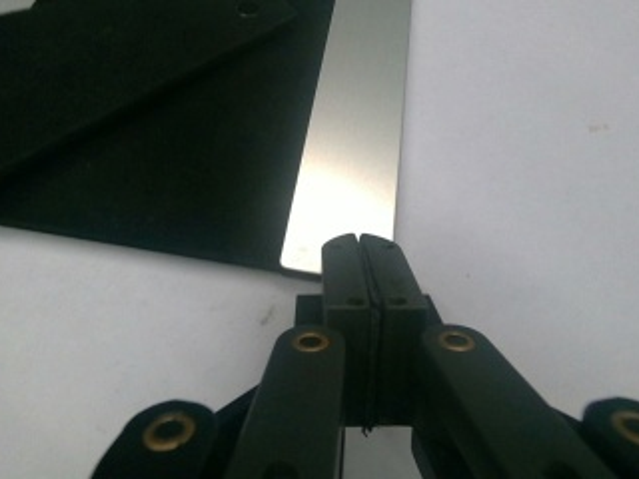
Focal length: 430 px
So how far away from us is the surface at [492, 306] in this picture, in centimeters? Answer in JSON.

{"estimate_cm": 11.4}

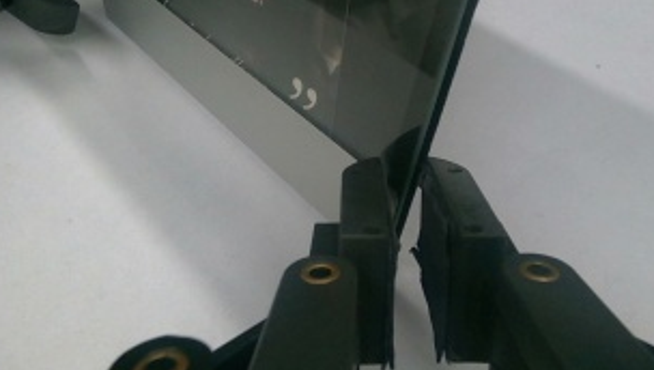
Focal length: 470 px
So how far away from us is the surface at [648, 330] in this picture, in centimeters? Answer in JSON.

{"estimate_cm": 10.9}

